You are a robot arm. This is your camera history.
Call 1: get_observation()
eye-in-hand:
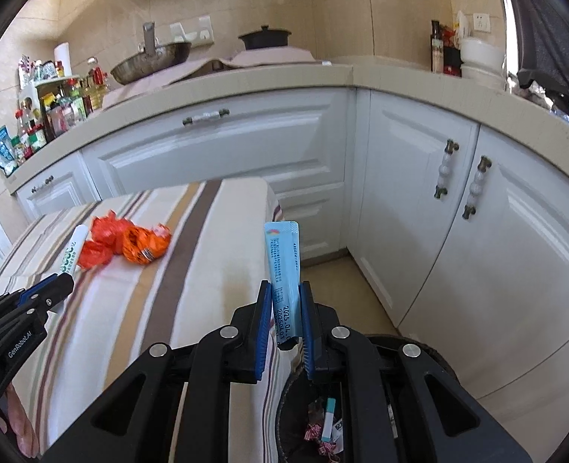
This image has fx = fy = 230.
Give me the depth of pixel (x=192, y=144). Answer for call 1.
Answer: 0.535 m
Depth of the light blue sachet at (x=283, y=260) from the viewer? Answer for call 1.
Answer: 0.131 m
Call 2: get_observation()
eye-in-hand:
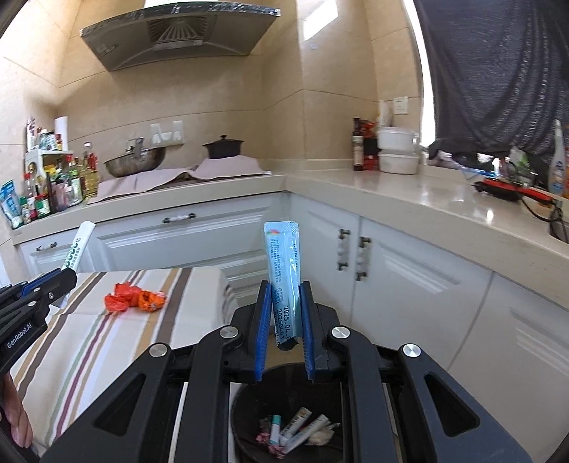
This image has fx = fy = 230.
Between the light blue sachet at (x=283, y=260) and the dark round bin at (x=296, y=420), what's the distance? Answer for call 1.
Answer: 0.329 m
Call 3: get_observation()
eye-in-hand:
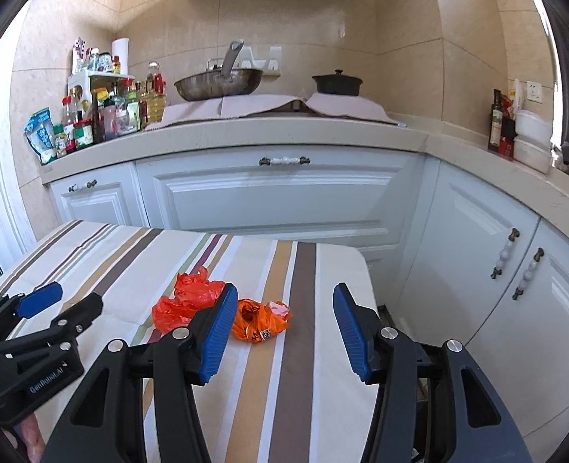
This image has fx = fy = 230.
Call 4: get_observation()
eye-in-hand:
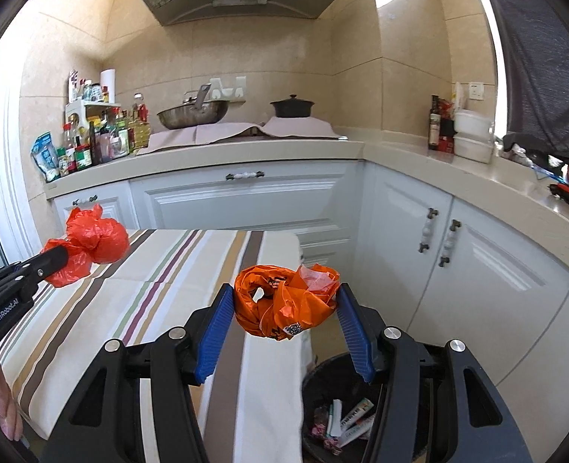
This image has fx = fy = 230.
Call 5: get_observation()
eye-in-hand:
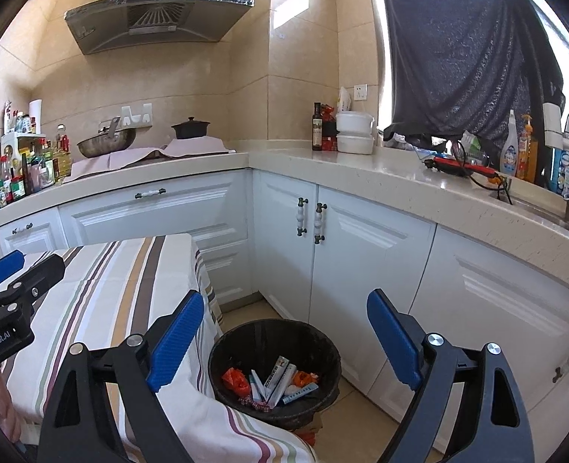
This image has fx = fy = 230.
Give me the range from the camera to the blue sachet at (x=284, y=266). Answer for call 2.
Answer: 0.129 m
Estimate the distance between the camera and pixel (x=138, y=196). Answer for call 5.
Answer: 0.682 m
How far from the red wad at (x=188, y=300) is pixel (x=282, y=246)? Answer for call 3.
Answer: 0.185 m
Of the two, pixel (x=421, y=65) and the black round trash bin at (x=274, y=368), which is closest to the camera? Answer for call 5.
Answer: The black round trash bin at (x=274, y=368)
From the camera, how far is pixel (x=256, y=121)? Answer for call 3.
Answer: 0.467 m
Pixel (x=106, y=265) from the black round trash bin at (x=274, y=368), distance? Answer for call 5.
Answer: 0.465 m
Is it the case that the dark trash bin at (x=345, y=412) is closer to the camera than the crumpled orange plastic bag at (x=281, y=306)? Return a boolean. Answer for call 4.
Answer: False
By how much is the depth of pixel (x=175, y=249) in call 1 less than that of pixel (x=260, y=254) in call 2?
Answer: 0.677 m
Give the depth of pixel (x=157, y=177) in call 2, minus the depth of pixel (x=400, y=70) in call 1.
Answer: 0.408 m
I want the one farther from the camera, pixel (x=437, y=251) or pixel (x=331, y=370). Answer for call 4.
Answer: Pixel (x=437, y=251)
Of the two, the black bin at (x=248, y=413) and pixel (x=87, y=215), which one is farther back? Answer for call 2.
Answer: Pixel (x=87, y=215)
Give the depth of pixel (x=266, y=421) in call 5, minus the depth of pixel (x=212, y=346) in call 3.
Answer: 0.216 m
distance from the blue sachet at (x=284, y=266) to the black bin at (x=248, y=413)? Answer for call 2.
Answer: 0.460 m
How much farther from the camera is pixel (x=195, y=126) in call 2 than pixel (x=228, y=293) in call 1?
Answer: 0.952 m
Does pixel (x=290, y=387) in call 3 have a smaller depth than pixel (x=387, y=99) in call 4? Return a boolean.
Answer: True
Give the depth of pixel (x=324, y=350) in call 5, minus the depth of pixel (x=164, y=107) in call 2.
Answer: -0.562 m
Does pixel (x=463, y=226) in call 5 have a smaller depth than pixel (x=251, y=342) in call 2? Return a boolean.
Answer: False
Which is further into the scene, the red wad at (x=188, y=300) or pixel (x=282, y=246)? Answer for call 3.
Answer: Pixel (x=282, y=246)
